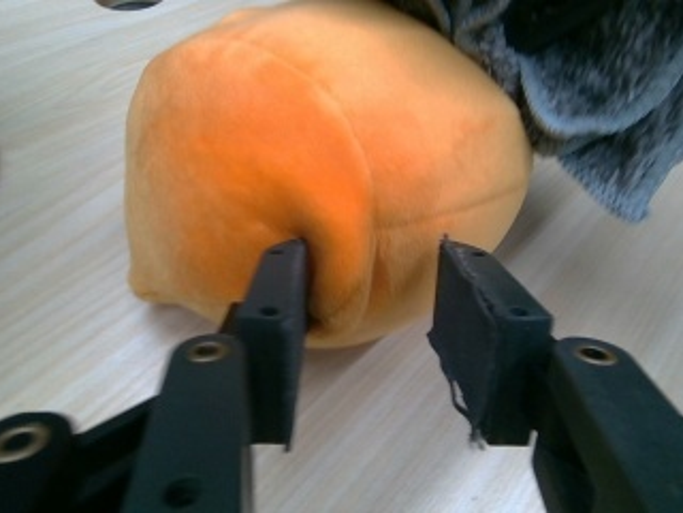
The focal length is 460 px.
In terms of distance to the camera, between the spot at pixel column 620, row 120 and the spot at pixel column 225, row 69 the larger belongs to the spot at pixel column 620, row 120.
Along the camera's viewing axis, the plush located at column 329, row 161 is 9.7 cm out.
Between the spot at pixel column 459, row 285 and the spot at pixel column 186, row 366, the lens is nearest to the spot at pixel column 186, row 366.
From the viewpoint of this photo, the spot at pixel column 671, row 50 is 11.6 cm away.
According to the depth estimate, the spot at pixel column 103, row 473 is 6.0 cm from the camera.
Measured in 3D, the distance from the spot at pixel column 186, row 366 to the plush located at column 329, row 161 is 5.1 cm.
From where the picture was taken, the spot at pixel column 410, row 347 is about 18.3 cm away.
